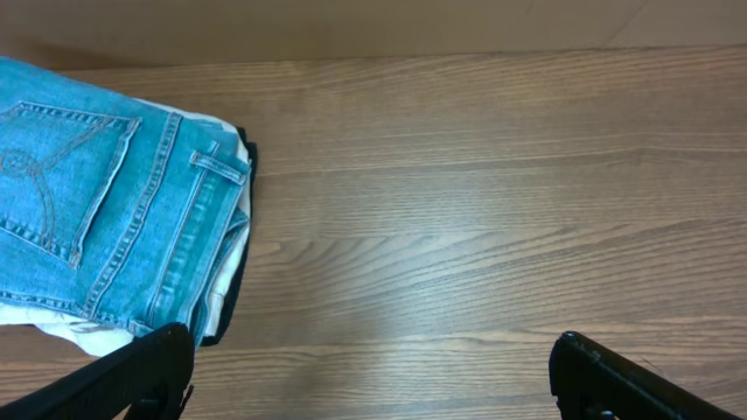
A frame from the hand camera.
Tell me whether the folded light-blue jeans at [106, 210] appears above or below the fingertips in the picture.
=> Above
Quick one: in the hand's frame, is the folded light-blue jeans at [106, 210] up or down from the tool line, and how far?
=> Down 7.4 cm
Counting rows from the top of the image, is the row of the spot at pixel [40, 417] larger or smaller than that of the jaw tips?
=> Larger
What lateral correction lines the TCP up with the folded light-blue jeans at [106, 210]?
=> Left 23.7 cm
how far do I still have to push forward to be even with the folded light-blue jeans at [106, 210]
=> Around 22.8 cm
